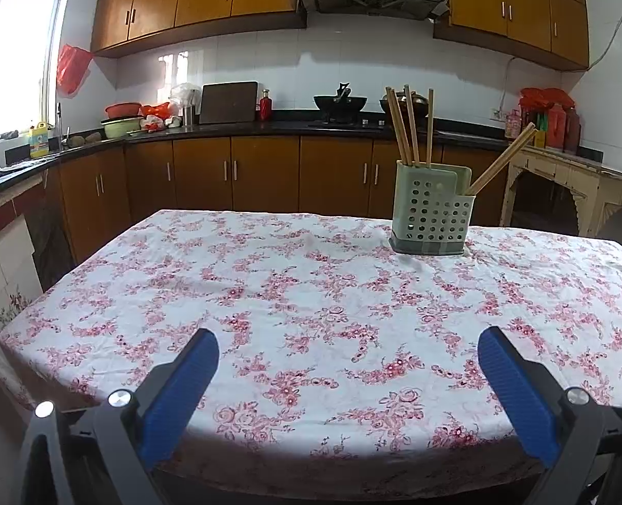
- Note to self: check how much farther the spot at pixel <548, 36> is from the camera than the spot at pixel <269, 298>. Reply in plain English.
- Approximately 86 centimeters.
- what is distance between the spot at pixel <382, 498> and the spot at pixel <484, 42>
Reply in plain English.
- approx 238 centimeters
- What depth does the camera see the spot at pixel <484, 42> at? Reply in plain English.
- The spot at pixel <484, 42> sits about 155 centimeters away.
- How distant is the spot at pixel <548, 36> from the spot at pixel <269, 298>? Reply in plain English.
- Around 230 centimeters, point to point.
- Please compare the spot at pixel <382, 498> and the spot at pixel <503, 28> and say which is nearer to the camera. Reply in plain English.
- The spot at pixel <382, 498>, I think.
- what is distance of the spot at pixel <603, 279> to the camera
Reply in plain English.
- Close to 39 centimeters.
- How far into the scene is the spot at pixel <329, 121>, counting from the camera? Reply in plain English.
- Approximately 176 centimeters.
